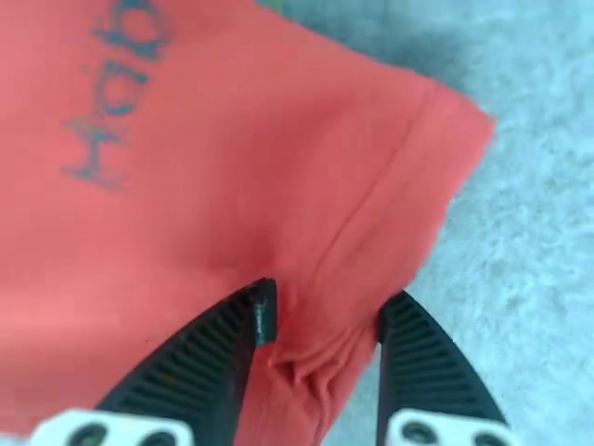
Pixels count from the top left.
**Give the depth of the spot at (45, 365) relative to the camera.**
approx. 15.6 cm

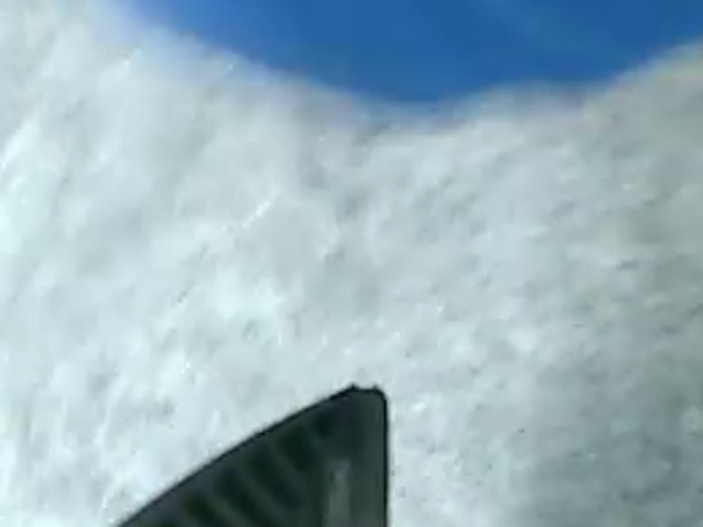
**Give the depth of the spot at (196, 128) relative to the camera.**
approx. 20.2 cm

